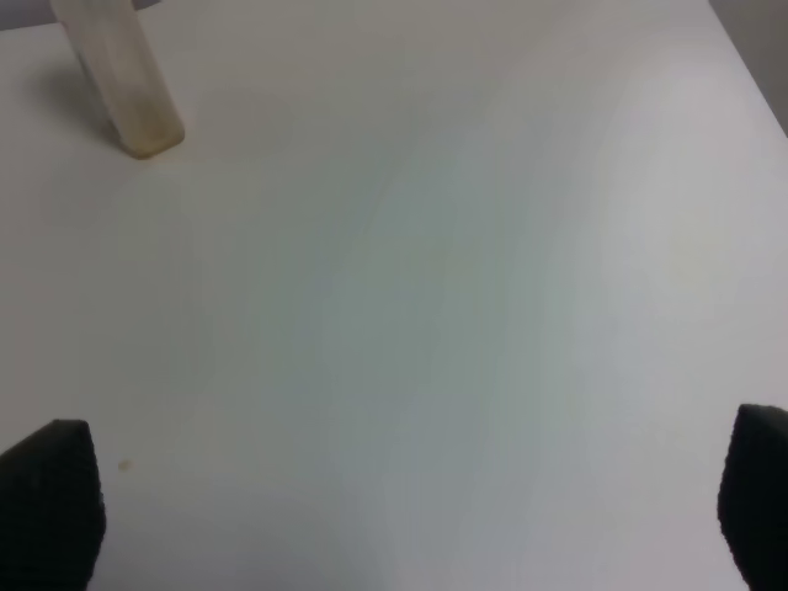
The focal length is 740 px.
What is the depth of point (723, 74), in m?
0.52
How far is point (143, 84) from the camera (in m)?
0.47
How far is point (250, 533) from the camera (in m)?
0.34
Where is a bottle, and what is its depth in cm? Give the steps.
Location: (105, 33)
Edges: (89, 84), (151, 55)
Size in the image = sqrt((151 - 89)^2 + (84 - 55)^2) = 68 px
Actual size ≈ 4.3 cm
Distance = focal length * actual size / size in the image = 740 * 4.3 / 68 = 46.8 cm
